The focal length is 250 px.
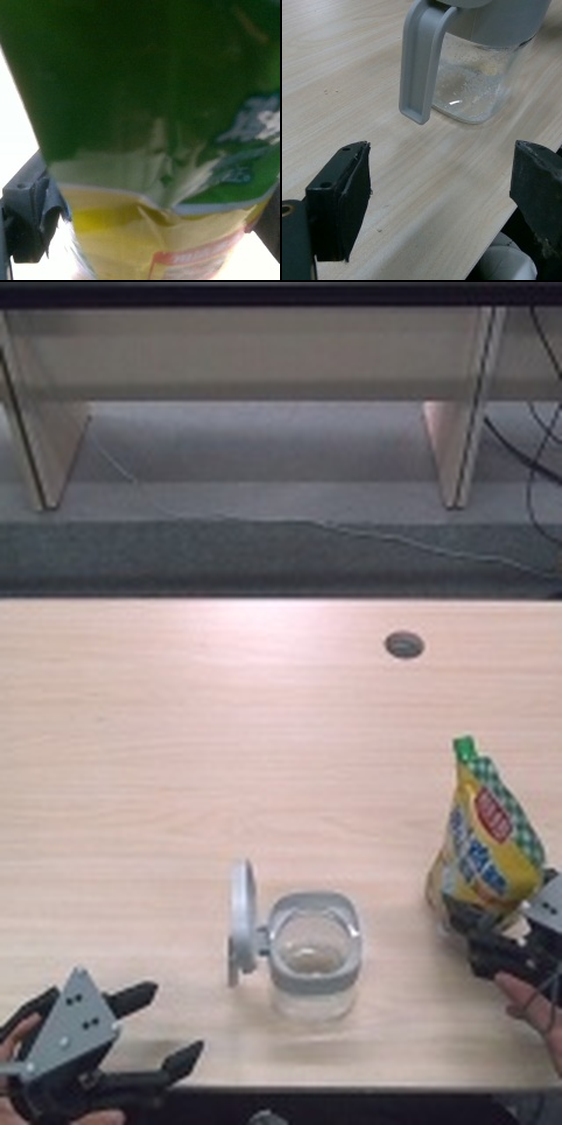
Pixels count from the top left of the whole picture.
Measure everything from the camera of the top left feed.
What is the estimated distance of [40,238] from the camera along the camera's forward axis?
0.07 meters

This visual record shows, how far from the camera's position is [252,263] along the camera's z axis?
6.67 inches

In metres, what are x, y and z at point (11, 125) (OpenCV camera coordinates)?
(-0.120, -0.014, 0.228)

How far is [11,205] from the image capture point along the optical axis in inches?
2.66

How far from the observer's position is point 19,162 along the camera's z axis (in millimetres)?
196

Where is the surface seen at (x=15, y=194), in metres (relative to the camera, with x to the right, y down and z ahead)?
(-0.034, 0.015, 0.067)

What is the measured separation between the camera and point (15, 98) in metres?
0.26

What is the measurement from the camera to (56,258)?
147 mm

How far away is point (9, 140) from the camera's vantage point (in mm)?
213

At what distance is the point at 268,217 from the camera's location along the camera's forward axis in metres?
0.08

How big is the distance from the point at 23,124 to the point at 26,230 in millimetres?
184

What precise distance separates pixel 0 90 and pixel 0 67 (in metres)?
0.06

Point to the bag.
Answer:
[169, 117]
